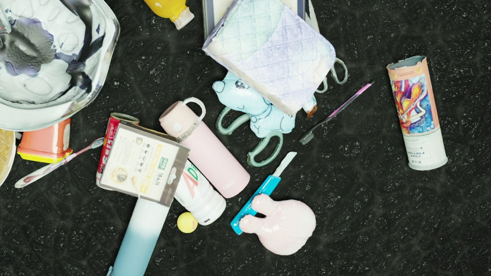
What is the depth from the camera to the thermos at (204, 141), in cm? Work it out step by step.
Edges: (171, 105), (244, 188)
Actual size across the line of sight ≈ 20.5 cm
Apparent size = √((244 − 171)² + (188 − 105)²) = 111 px
Focal length ≈ 400 px
Depth = focal length × actual size / apparent size = 400 × 20.5 / 111 = 73.9 cm
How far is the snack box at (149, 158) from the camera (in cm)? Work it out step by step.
Edges: (109, 152), (180, 177)
Actual size across the line of sight ≈ 12.8 cm
Apparent size = √((180 − 109)² + (177 − 152)²) = 75 px
Depth = focal length × actual size / apparent size = 400 × 12.8 / 75 = 68.3 cm
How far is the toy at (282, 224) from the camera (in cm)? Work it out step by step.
Edges: (252, 200), (311, 235)
Actual size across the line of sight ≈ 13.9 cm
Apparent size = √((311 − 252)² + (235 − 200)²) = 69 px
Depth = focal length × actual size / apparent size = 400 × 13.9 / 69 = 80.6 cm
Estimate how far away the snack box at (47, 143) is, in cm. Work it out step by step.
Edges: (17, 153), (69, 136)
Actual size across the line of sight ≈ 9.5 cm
Apparent size = √((69 − 17)² + (153 − 136)²) = 55 px
Depth = focal length × actual size / apparent size = 400 × 9.5 / 55 = 69.1 cm
